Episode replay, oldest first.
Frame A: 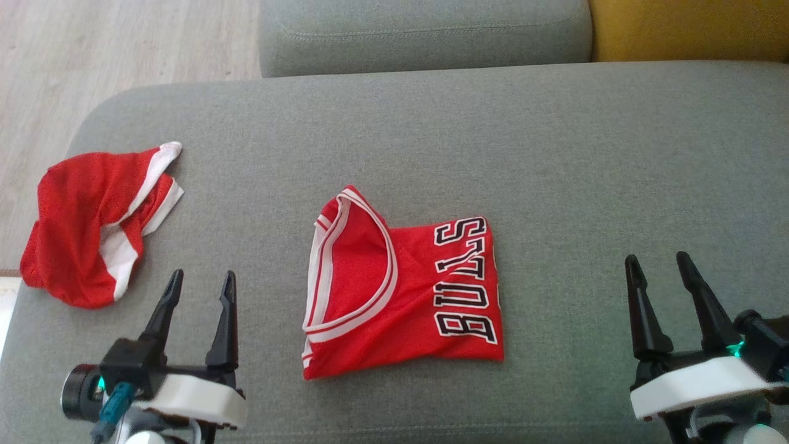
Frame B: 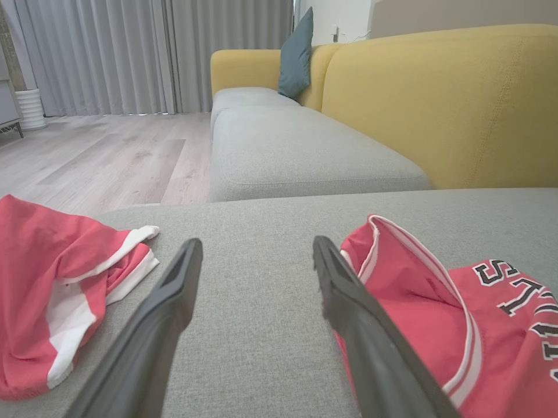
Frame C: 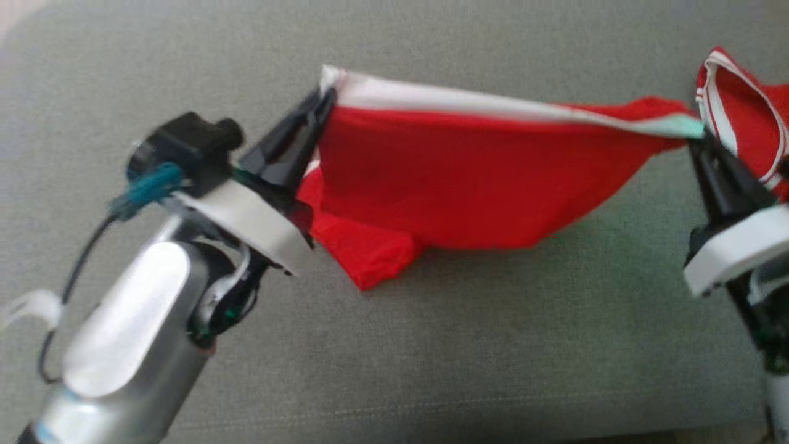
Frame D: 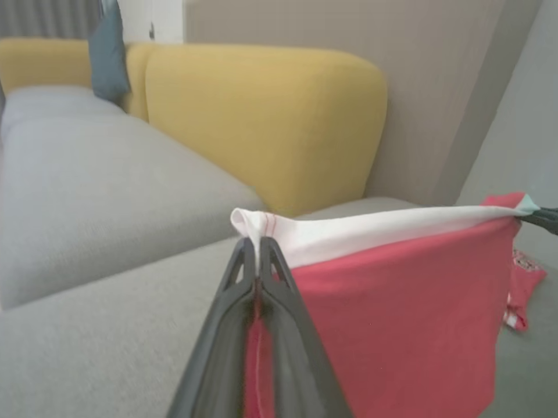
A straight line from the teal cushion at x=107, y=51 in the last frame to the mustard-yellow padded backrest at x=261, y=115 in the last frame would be 51.3 in long.
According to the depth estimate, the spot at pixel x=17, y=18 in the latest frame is 93.8 in from the camera.
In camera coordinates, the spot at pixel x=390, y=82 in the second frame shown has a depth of 39.7 in.
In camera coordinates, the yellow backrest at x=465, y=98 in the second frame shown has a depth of 28.0 in.
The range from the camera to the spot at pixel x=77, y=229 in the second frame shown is 10.9 in.
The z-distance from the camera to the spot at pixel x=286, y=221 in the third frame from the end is 16.6 in.
